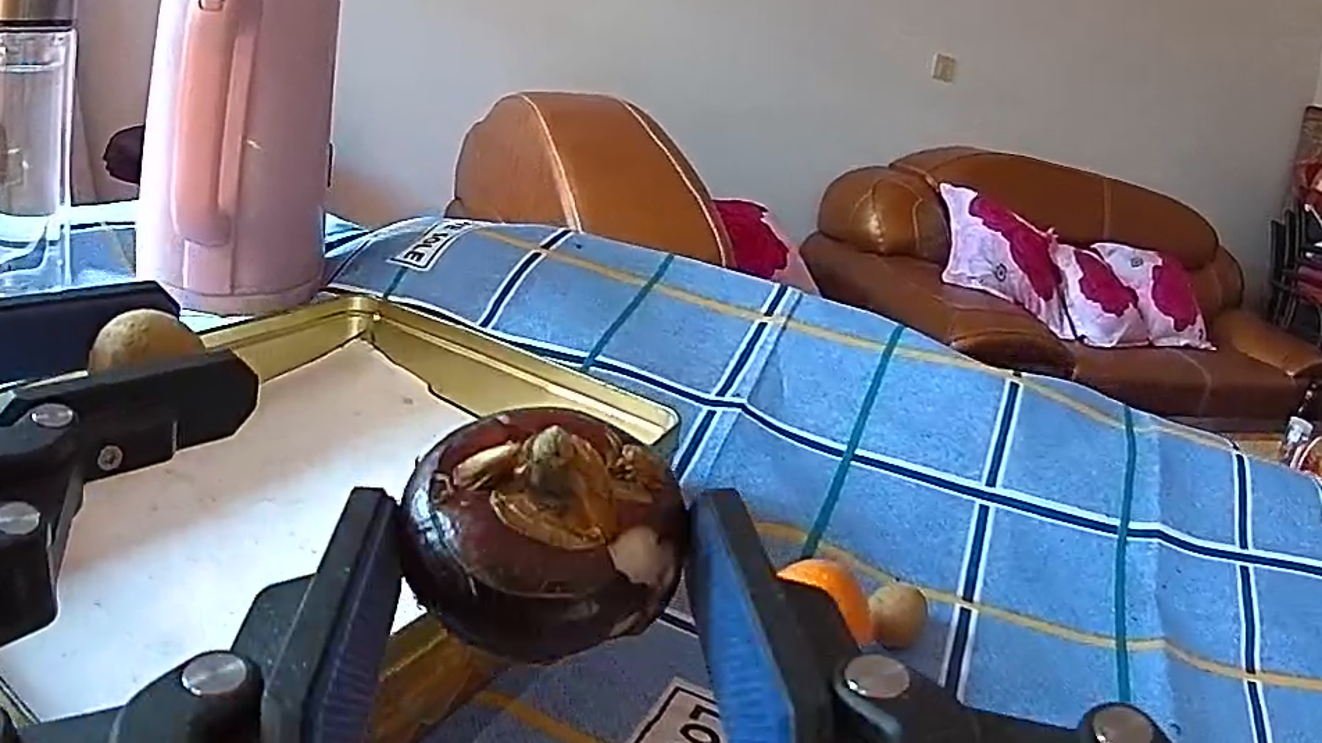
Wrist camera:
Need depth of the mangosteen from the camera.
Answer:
Approx. 4.1 in
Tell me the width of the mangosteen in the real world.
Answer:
Approx. 1.5 in
